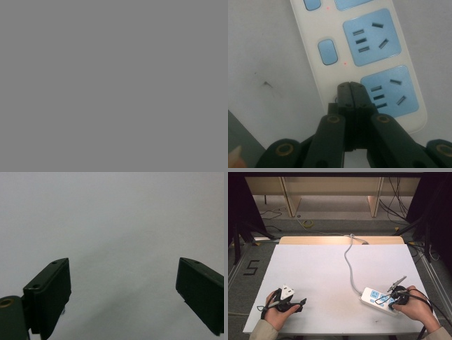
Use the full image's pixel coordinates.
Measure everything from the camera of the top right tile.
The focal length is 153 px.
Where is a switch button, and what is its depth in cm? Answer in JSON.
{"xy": [327, 52], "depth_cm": 10.9}
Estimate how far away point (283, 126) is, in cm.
14.2
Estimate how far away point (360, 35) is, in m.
0.107
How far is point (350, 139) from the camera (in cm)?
8.0
